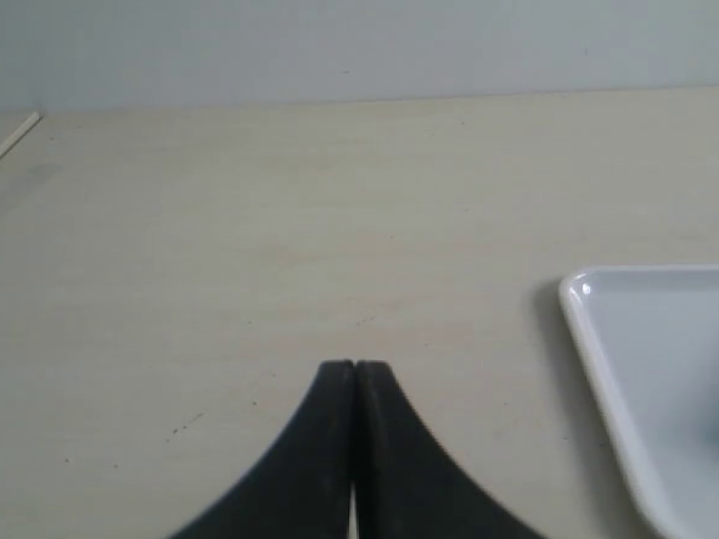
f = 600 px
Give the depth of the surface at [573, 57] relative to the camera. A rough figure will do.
63 cm
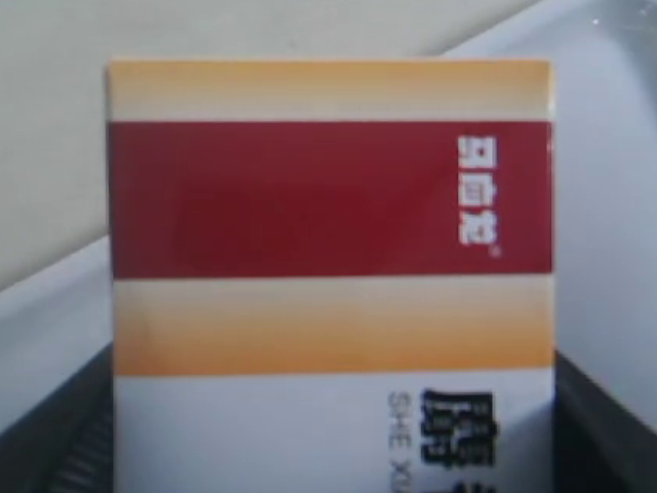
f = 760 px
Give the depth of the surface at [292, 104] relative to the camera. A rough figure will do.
10 cm
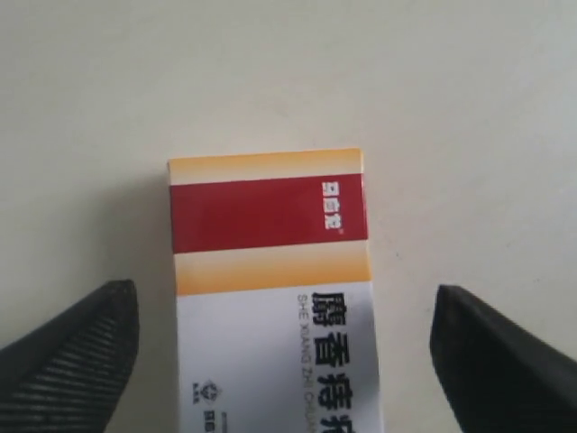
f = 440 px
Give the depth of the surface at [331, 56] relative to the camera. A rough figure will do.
17 cm
